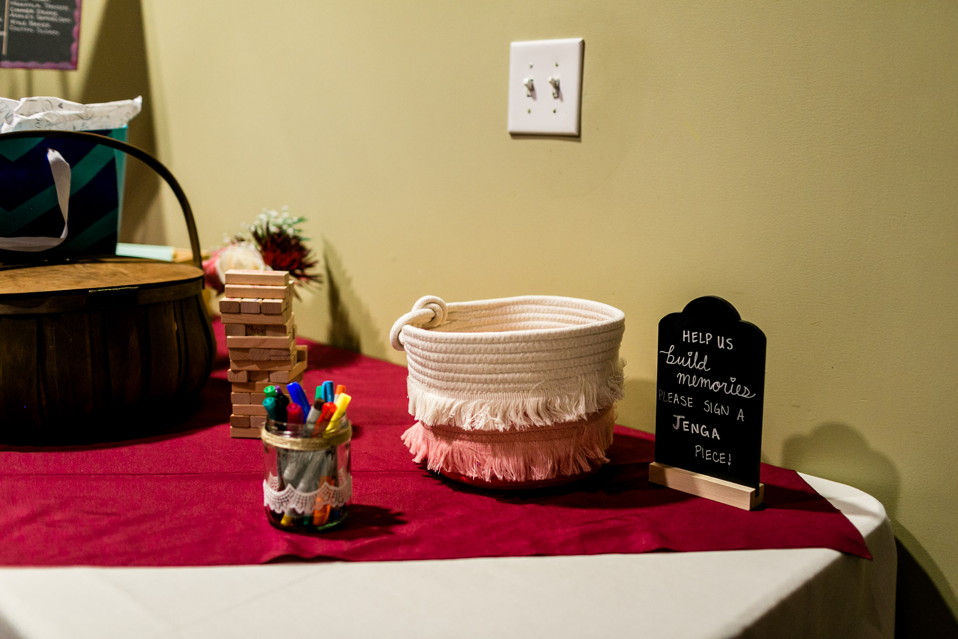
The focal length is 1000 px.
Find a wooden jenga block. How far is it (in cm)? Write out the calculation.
Location: (257, 318)
Edge pixels: (222, 319), (291, 315)
Size in pixels = sqrt((291 - 222)**2 + (319 - 315)**2) = 69 px
Physical size ~ 7.7 cm
Depth = focal length * physical size / size in pixels = 1000 * 7.7 / 69 = 111.6 cm
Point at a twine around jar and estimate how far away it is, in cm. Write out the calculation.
Location: (307, 441)
Edge pixels: (263, 442), (351, 435)
Size in pixels = sqrt((351 - 263)**2 + (442 - 435)**2) = 88 px
Physical size ~ 8.0 cm
Depth = focal length * physical size / size in pixels = 1000 * 8.0 / 88 = 90.9 cm
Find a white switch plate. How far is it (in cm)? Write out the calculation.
Location: (541, 96)
Edge pixels: (540, 134), (550, 40)
Size in pixels = sqrt((550 - 540)**2 + (134 - 40)**2) = 95 px
Physical size ~ 11.1 cm
Depth = focal length * physical size / size in pixels = 1000 * 11.1 / 95 = 116.8 cm
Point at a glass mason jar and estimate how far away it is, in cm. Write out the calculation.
Location: (307, 475)
Edge pixels: (306, 424), (307, 532)
Size in pixels = sqrt((307 - 306)**2 + (532 - 424)**2) = 108 px
Physical size ~ 9.6 cm
Depth = focal length * physical size / size in pixels = 1000 * 9.6 / 108 = 88.9 cm
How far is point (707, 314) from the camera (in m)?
0.962
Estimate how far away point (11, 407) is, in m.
1.072
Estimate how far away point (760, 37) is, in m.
1.016
